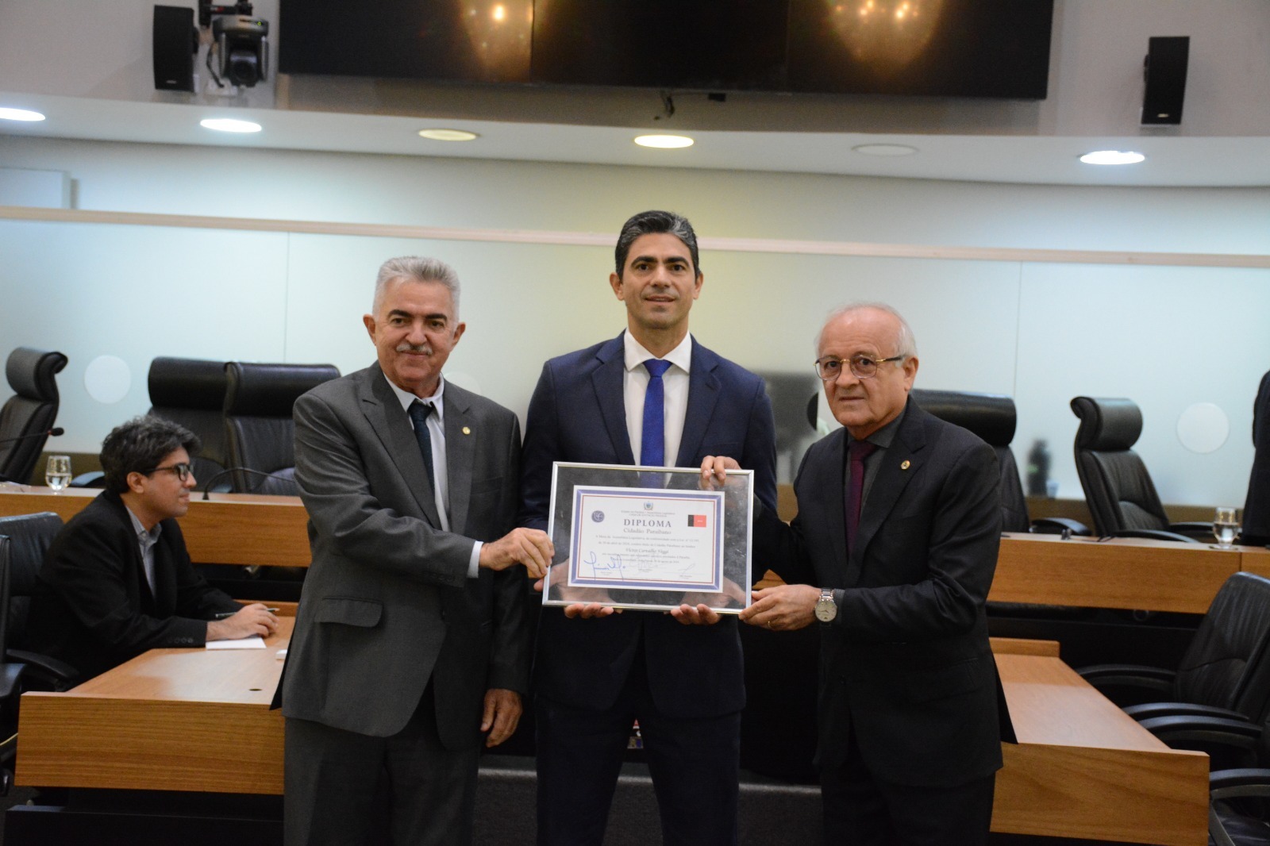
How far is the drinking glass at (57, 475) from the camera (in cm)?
369.9
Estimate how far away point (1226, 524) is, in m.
3.527
